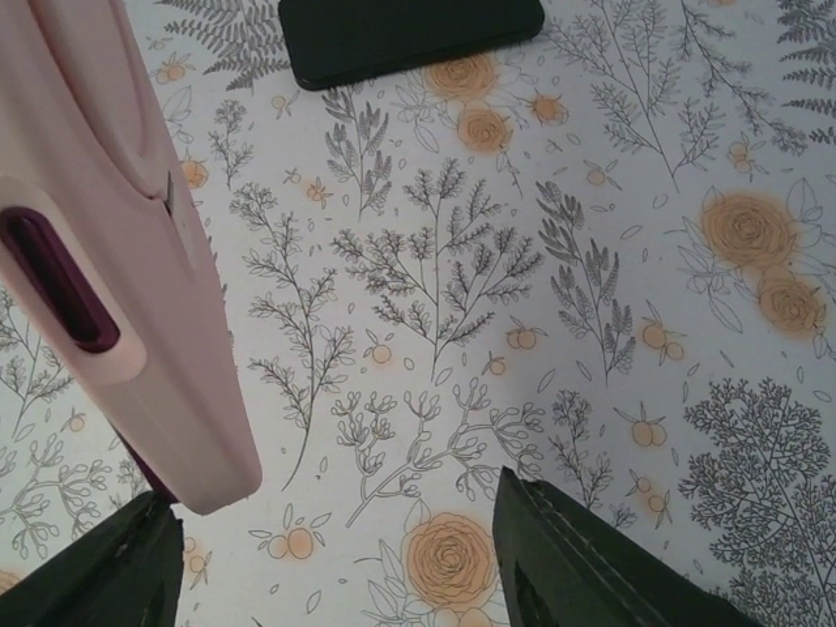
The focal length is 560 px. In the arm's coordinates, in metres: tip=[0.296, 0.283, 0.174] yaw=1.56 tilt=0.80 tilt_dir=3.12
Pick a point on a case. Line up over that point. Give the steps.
Case: pixel (96, 222)
Going straight down, the gripper lands at: (351, 523)
Error right in the picture: about -0.026 m
Error up in the picture: about 0.029 m
Picture right, in the arm's axes = (cos(yaw), sin(yaw)) = (cos(1.56), sin(1.56)) = (0.011, 1.000)
Picture up, in the arm's axes = (-sin(yaw), cos(yaw)) = (-1.000, 0.011)
Move = error right * picture right + error up * picture up = -0.026 * (0.011, 1.000) + 0.029 * (-1.000, 0.011) = (-0.029, -0.026) m
Target = tip + move = (0.296, 0.283) + (-0.029, -0.026) = (0.267, 0.257) m
Distance to move = sqrt((-0.029)^2 + (-0.026)^2) = 0.039 m
Lined up to begin with (within 0.02 m)? 0.039 >= 0.02, so no
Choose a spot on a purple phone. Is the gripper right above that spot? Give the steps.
Purple phone: pixel (422, 37)
Going straight down, the gripper lands at: (351, 523)
Error right in the picture: about 0.041 m
Error up in the picture: about 0.261 m
Picture right, in the arm's axes = (cos(yaw), sin(yaw)) = (cos(1.56), sin(1.56)) = (0.011, 1.000)
Picture up, in the arm's axes = (-sin(yaw), cos(yaw)) = (-1.000, 0.011)
Move = error right * picture right + error up * picture up = 0.041 * (0.011, 1.000) + 0.261 * (-1.000, 0.011) = (-0.261, 0.044) m
Target = tip + move = (0.296, 0.283) + (-0.261, 0.044) = (0.035, 0.327) m
Distance to move = sqrt((-0.261)^2 + 0.044^2) = 0.265 m
Lined up (within 0.02 m)? 0.265 >= 0.02, so no
